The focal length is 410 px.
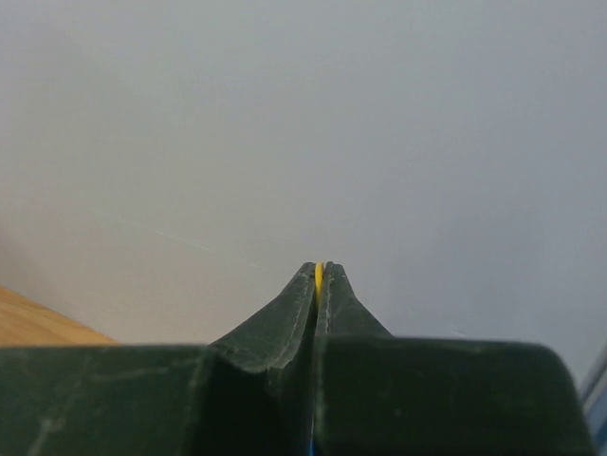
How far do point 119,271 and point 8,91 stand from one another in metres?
0.218

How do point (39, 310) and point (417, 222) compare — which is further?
point (39, 310)

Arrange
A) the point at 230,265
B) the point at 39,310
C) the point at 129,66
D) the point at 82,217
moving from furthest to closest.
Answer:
the point at 39,310 > the point at 82,217 > the point at 230,265 > the point at 129,66

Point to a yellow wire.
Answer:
[318, 273]

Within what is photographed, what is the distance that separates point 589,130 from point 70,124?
0.431 meters

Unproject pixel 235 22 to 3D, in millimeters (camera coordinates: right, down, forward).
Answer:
(-44, -135, 269)

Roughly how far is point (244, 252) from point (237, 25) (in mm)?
191

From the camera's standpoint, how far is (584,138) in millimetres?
202

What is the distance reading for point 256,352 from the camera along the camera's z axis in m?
0.072

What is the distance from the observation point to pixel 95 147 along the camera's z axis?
408 mm

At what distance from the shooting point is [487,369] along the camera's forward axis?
3.1 centimetres

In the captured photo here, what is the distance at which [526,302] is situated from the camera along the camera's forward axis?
10.47 inches

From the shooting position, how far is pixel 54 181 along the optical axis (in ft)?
1.554

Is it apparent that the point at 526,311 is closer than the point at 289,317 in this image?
No

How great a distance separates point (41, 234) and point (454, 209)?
1.734 feet

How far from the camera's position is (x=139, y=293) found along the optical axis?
1.674 ft

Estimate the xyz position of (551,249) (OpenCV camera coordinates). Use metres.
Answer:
(0.154, 0.013, 0.240)

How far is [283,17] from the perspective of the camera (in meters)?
0.252
